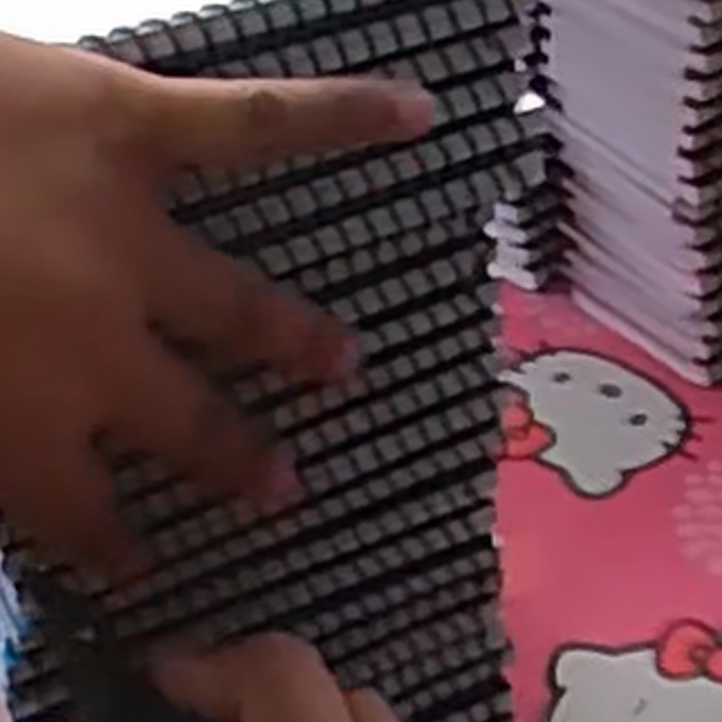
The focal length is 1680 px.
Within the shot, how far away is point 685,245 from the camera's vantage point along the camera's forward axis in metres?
0.630

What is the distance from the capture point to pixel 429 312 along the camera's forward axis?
0.404 meters

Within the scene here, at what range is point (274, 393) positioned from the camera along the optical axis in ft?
1.295

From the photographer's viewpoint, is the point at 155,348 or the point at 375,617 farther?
the point at 375,617

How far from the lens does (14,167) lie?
11.13 inches

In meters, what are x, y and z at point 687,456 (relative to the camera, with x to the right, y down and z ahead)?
(0.123, 0.036, 0.632)

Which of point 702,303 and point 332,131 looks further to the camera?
point 702,303

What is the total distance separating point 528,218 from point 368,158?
0.347m

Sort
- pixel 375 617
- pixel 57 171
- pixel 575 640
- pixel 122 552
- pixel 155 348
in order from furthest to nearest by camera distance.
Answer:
pixel 575 640 → pixel 375 617 → pixel 122 552 → pixel 155 348 → pixel 57 171

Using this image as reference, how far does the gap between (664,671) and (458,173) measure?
0.238 meters

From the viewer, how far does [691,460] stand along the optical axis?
630mm

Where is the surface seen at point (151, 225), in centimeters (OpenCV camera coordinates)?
(-3.9, -2.6, 31.5)

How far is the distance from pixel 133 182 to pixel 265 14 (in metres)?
0.053

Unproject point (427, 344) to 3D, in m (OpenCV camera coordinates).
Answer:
(0.016, -0.004, 0.409)

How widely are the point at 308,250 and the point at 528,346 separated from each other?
0.330m

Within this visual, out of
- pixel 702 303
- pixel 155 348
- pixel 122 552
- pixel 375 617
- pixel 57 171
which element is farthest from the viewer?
pixel 702 303

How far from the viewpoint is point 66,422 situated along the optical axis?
31.6cm

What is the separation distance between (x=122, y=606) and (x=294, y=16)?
151mm

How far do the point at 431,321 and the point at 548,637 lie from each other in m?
0.198

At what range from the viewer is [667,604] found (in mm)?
574

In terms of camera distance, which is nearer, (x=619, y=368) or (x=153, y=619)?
(x=153, y=619)

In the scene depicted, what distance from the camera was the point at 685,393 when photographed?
0.659 m

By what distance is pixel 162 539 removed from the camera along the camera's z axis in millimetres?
404
